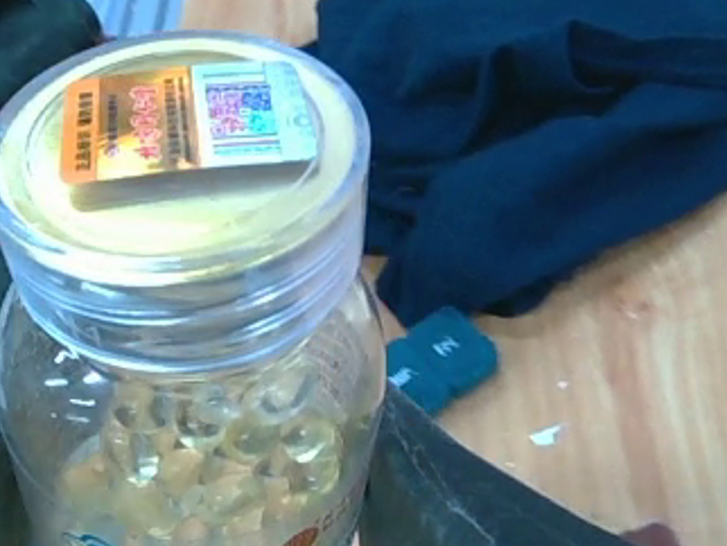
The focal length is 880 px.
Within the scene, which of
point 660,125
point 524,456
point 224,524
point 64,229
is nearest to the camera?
point 64,229

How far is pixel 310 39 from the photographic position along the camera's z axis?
0.62 metres

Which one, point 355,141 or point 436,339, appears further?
point 436,339

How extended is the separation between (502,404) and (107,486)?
35.0cm

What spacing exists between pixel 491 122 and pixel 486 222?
0.249 feet

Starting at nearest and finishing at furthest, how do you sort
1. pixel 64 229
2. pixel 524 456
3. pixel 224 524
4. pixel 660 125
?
pixel 64 229 → pixel 224 524 → pixel 524 456 → pixel 660 125

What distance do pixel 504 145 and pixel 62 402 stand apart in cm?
37.5

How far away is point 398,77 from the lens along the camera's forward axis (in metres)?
0.50

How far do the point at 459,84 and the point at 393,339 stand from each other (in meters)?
0.14

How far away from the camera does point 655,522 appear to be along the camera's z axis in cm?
36.6

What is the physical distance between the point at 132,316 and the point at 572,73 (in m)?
0.40

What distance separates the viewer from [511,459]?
16.27 inches

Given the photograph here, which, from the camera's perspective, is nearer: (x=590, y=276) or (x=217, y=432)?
(x=217, y=432)

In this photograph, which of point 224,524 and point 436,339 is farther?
point 436,339

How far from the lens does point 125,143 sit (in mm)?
83

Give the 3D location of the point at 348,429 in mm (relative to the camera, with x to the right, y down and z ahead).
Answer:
(-2, 19, 105)

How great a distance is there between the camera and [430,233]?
0.43 metres

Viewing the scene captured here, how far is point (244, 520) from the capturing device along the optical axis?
0.10m

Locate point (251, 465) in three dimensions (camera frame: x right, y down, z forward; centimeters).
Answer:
(-1.2, 2.1, 9.6)

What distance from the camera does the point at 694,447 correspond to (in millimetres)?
404

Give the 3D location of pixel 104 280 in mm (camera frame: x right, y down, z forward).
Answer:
(-23, 1, 75)

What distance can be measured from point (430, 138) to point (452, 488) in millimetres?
401

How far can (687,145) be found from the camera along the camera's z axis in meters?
0.46
